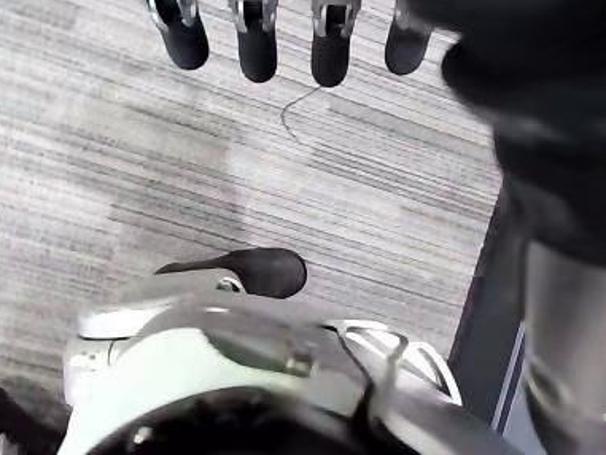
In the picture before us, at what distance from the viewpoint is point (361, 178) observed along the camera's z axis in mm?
621

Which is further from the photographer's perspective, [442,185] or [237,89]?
[442,185]

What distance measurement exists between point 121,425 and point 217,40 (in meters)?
0.53

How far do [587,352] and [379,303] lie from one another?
1.848ft

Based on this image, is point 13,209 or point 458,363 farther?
point 458,363

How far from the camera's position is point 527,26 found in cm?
5.6

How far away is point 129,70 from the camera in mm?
568

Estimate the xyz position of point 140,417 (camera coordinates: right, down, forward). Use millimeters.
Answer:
(-44, 52, 138)

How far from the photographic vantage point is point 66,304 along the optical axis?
0.58 meters

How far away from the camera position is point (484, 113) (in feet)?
0.22

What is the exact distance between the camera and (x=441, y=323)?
65.0 centimetres

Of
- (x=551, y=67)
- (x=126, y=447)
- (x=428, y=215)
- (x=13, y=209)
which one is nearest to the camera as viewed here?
(x=551, y=67)

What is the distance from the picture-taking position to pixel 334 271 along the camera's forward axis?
2.050 ft

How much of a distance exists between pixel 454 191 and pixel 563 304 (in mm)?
588

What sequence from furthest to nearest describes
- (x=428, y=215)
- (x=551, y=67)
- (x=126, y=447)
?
(x=428, y=215)
(x=126, y=447)
(x=551, y=67)

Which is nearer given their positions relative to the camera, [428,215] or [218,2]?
[218,2]

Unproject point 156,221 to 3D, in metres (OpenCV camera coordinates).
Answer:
(-0.177, -0.008, 0.587)

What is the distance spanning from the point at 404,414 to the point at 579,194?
8.0 cm

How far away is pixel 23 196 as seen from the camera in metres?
0.56

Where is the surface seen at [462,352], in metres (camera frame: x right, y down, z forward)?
(0.211, 0.163, 0.651)

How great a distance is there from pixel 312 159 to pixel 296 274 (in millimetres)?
146

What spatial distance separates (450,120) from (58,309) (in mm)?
542

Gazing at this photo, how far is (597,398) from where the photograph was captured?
8.6 centimetres
